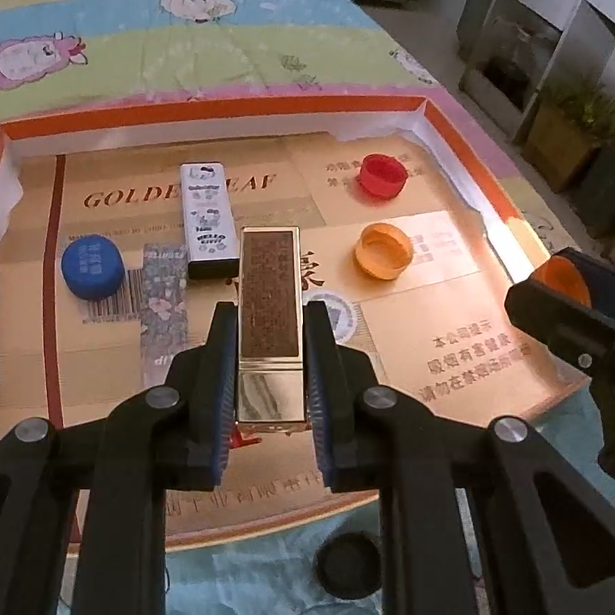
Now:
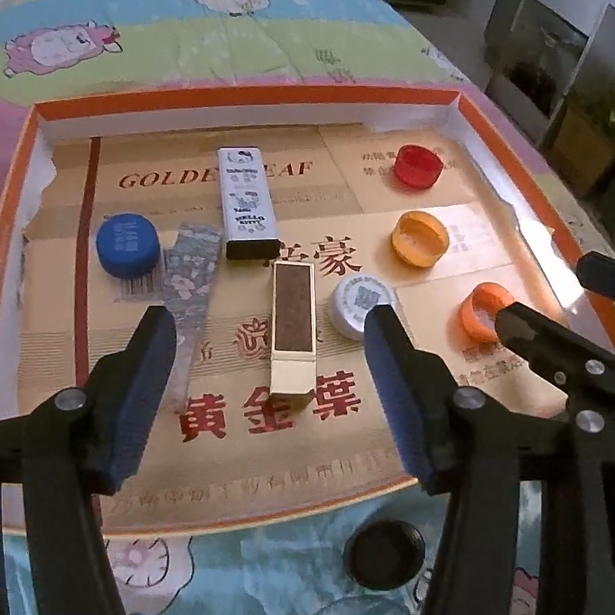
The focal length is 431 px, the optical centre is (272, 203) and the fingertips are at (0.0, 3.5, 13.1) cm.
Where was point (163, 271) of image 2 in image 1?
[129, 292]
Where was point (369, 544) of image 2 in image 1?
[337, 554]
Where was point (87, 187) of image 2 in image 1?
[53, 207]
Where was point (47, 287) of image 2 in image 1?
[17, 310]
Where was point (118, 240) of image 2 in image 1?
[83, 262]
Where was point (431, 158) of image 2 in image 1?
[396, 166]
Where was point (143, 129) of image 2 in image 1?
[108, 145]
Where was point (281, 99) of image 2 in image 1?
[245, 111]
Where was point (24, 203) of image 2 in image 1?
out of view
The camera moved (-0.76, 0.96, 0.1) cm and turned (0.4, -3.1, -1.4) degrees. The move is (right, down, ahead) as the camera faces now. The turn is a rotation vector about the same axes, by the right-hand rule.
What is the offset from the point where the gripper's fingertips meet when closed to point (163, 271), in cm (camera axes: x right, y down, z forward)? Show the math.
Match in image 1: (129, 292)
Lens distortion: too large to triangulate
Depth ≈ 19.2 cm
Right of the camera ≈ -5.0 cm
Down from the camera ≈ 3.1 cm
From the fingertips = (right, down, depth) − fingertips = (-5.0, 3.1, 19.2) − (0.0, 3.5, 13.1) = (-5.0, -0.4, 6.1) cm
Between the fingers? no
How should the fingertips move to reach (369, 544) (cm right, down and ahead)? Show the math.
Match in image 1: (337, 554)
Lens distortion: too large to triangulate
Depth ≈ 11.7 cm
Right of the camera ≈ 3.5 cm
Down from the camera ≈ 12.4 cm
From the fingertips = (right, down, depth) − fingertips = (3.5, 12.4, 11.7) − (0.0, 3.5, 13.1) = (3.5, 8.9, -1.4) cm
Between the fingers? no
